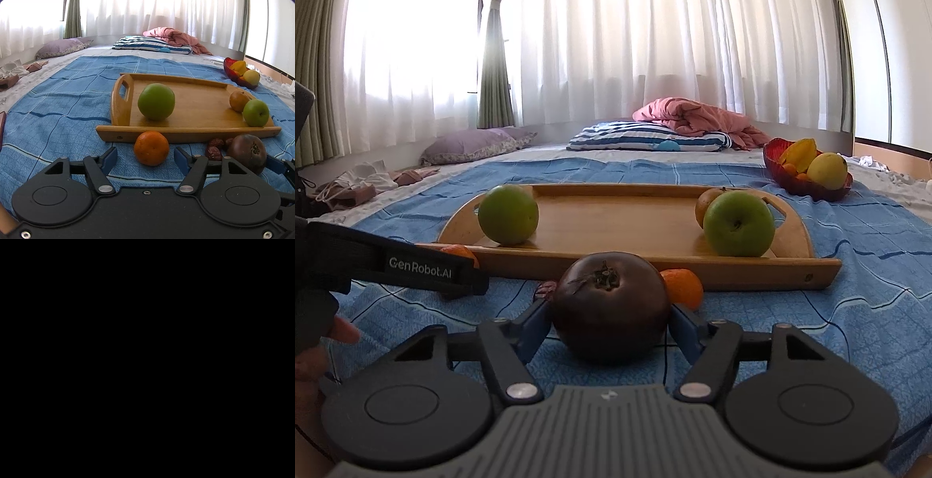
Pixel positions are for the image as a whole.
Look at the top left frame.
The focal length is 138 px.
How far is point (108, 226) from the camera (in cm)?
3.7
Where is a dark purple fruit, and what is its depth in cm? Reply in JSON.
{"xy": [246, 152], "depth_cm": 13.1}
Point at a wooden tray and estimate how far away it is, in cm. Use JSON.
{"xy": [193, 110], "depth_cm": 26.9}
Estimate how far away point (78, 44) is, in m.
1.189
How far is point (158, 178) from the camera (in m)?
0.145
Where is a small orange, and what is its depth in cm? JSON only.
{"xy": [151, 151], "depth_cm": 14.8}
